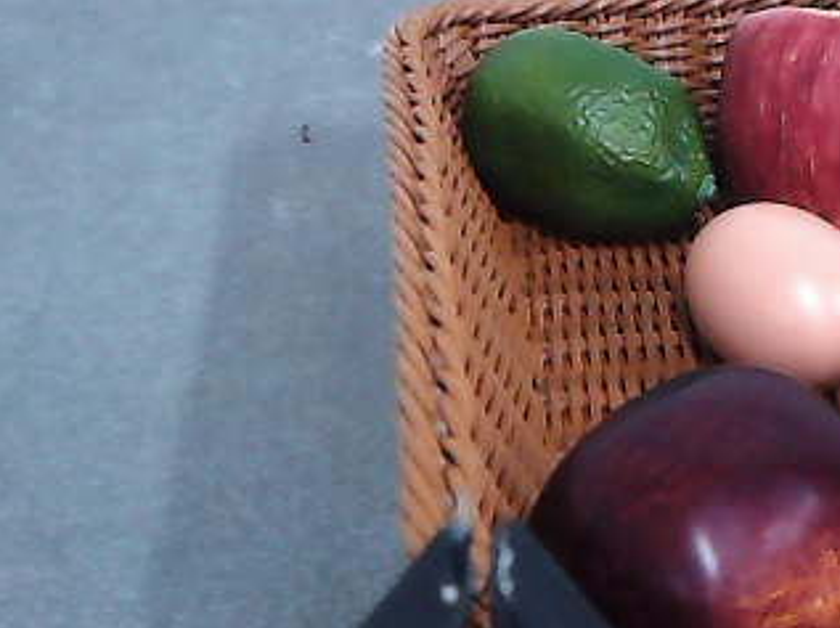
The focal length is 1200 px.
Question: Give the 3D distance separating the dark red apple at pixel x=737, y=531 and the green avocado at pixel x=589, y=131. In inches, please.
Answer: approximately 6.7 inches

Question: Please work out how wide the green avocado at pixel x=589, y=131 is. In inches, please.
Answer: approximately 2.3 inches

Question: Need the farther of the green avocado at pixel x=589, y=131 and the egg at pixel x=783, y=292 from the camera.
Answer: the green avocado

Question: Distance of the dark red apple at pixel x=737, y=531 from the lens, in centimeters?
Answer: approximately 19.6 centimeters

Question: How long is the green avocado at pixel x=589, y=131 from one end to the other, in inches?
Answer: approximately 3.2 inches

